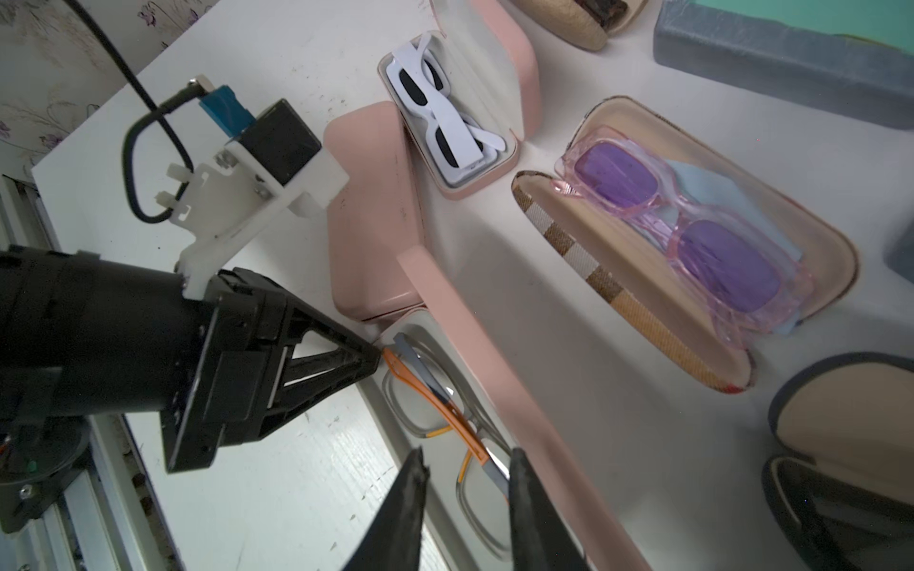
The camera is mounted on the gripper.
Please say if the closed pink case at (369,222) is on the left or right of the tool.
A. right
B. left
B
gripper pushed 0.072 meters where it points... still short of the closed pink case at (369,222)?
A. No
B. Yes
B
